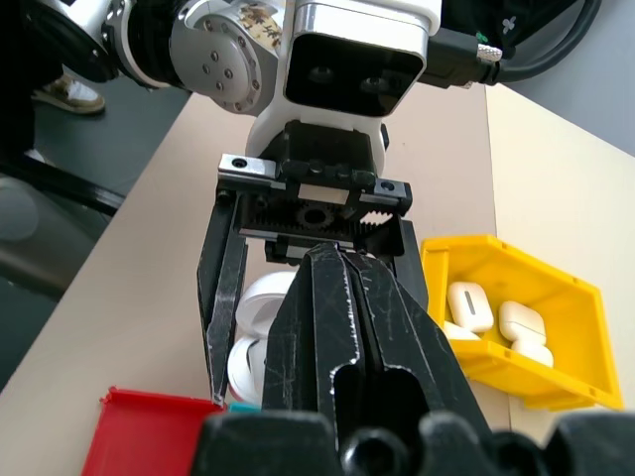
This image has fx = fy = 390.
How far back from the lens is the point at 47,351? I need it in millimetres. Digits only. 250
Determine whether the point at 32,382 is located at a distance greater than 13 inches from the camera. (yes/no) no
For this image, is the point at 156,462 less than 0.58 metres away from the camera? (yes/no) yes
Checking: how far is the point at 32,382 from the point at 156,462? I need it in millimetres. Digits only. 91
